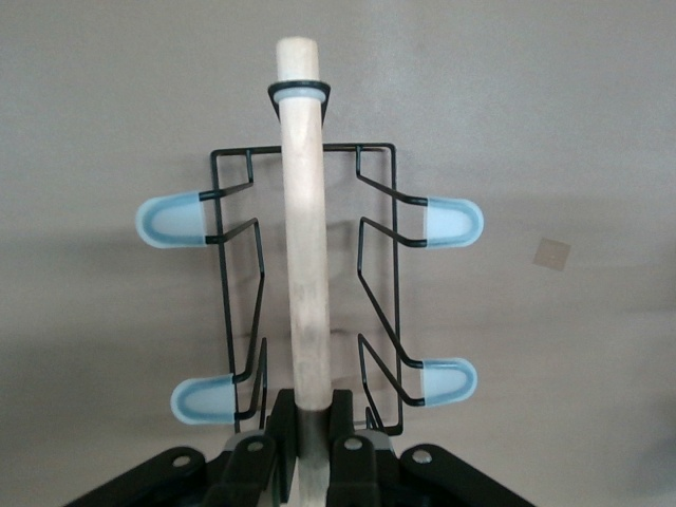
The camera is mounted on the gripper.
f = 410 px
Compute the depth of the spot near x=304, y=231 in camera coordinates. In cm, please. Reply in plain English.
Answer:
From the viewpoint of this photo, the spot near x=304, y=231 is 13.2 cm away.
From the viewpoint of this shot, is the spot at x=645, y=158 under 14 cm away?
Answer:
No.
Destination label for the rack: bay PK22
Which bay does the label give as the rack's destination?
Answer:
The label says the rack should go to bay PK22.
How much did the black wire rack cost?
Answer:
Can't tell from the photo.
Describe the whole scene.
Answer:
A black wire rack with four light blue tipped prongs sits against a plain greyish surface. A pale round stick runs up the middle, with its lower part between the black jaws of a gripper. A small tan square is visible on the surface to the right.
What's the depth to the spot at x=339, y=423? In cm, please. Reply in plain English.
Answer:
The spot at x=339, y=423 appears at a camera distance of 13.4 cm.
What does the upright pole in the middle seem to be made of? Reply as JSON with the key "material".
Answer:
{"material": "wood"}
